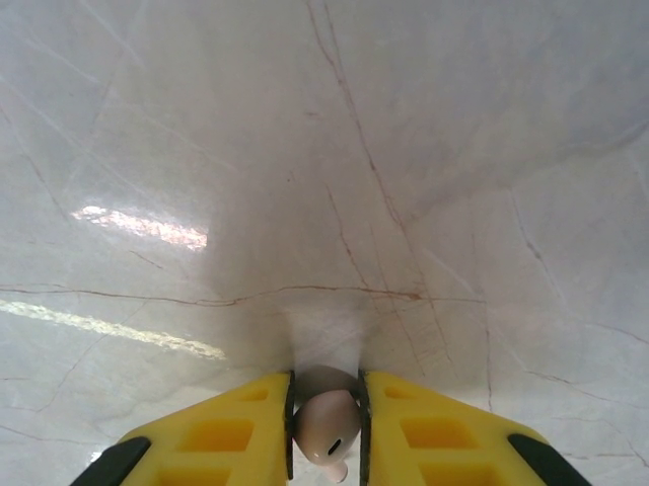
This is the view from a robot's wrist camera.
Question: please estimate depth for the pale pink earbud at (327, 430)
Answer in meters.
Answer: 0.087 m

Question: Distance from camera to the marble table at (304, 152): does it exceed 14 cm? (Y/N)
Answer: N

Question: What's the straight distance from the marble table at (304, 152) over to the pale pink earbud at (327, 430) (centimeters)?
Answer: 6.0 cm

